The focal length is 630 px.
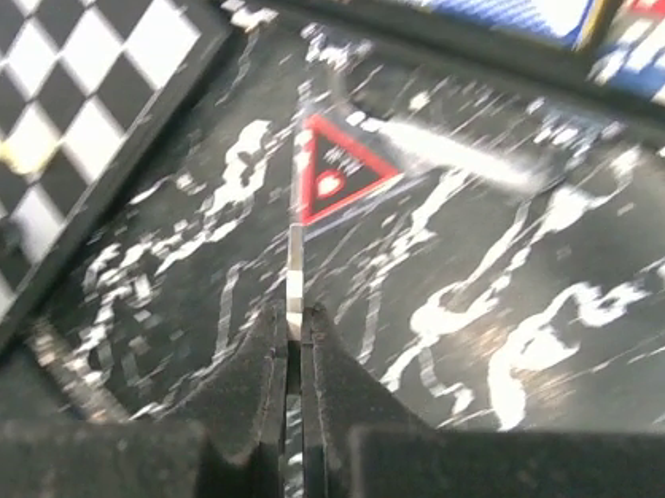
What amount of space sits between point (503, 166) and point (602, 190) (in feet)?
0.133

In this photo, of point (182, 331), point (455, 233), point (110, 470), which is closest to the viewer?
point (110, 470)

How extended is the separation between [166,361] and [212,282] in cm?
6.0

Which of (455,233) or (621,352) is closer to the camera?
(621,352)

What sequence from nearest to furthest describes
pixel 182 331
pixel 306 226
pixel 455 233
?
pixel 455 233
pixel 306 226
pixel 182 331

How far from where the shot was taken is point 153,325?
14.48 inches

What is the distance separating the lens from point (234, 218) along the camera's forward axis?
1.106 feet

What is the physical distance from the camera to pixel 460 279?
0.942 feet

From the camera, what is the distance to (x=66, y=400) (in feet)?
1.334

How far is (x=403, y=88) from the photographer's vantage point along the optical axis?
291 mm

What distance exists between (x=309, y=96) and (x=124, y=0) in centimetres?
11.9

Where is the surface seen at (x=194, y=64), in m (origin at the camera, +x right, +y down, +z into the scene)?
(-0.071, -0.095, 0.314)

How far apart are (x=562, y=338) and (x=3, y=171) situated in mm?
339

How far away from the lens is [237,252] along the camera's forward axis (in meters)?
0.338

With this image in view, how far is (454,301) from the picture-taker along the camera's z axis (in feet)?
0.949

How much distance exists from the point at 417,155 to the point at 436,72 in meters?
0.039

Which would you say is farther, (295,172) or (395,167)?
(295,172)

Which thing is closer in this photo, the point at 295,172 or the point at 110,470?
the point at 110,470

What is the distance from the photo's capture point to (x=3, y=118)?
0.380 metres

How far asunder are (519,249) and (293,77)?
0.139 meters

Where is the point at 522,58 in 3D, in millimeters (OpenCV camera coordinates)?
(70, -71, 232)

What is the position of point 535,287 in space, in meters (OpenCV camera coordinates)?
(0.087, 0.016, 0.274)

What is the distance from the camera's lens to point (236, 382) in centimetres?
9.4
